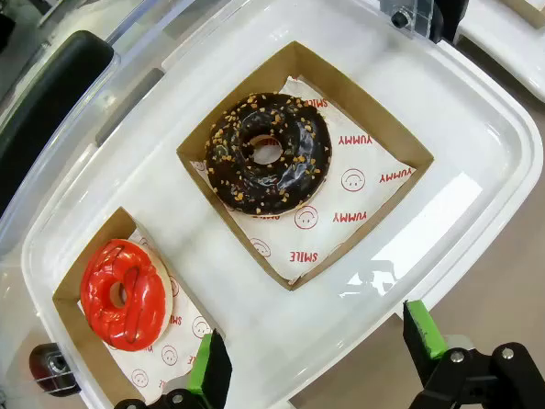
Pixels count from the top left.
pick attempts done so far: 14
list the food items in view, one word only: Donuts
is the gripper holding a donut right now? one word No
For this image, is point column 99, row 188 less than 7 inches away from the camera? Format: JSON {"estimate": false}
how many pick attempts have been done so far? 14 pick attempts have been done so far.
The red-glazed donut at column 126, row 294 is how far from the camera? In inches, please. Format: JSON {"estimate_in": 9}
Point column 169, row 42 is less than 20 inches from camera, true? Format: JSON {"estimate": true}
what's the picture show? Two glazed donuts, one red and one dark with sprinkles, sit in paper-lined cardboard boxes inside a white container, with green-and-black gripper fingers at the bottom edge.
